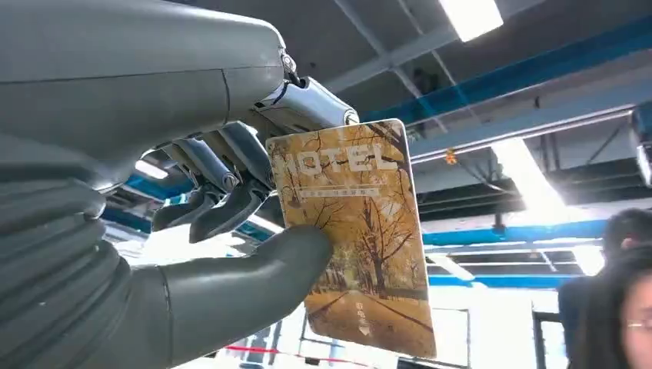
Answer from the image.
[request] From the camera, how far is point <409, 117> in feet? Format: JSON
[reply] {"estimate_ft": 9.1}
